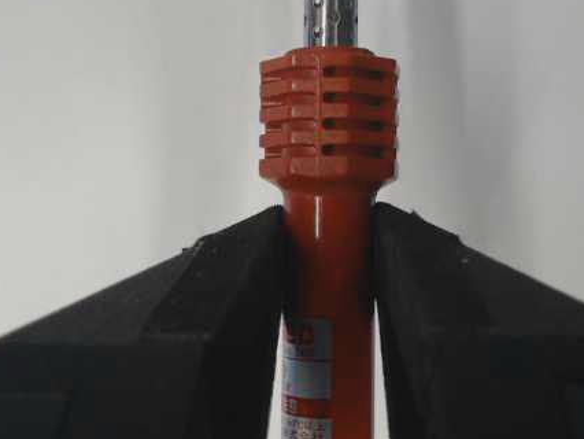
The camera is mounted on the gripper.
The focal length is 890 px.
Which has more distance from the camera: pixel x=221, y=154 or pixel x=565, y=391? Answer in a sentence. Pixel x=221, y=154 lies farther out.
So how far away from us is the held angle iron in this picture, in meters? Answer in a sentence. I'd need a view that shows the held angle iron, and this one doesn't.
Looking at this photo, what's the depth of pixel x=295, y=88, in meters? Tell me briefly. Depth: 0.148 metres.
Give me the range from the camera to the soldering iron. (Unit: meters) Tell me briefly. 0.149 metres, roughly.
